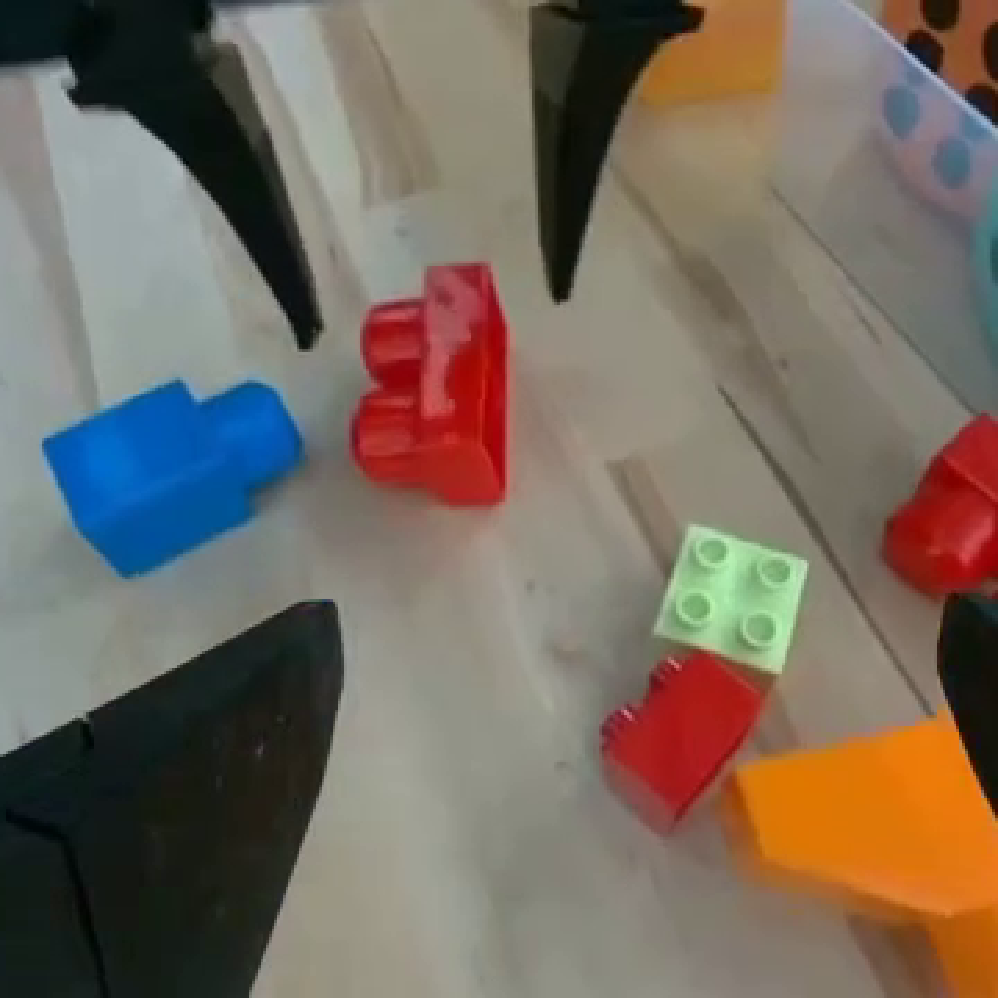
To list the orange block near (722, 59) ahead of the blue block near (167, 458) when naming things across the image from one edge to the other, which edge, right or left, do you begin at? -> Right
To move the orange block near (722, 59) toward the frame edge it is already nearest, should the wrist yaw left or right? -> Left
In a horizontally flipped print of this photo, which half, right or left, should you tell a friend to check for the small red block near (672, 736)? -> Left
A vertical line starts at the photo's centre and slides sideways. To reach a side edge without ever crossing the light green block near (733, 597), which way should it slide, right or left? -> Left
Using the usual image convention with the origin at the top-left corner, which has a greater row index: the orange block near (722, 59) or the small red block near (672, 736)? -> The small red block
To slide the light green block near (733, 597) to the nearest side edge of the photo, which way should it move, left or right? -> Right
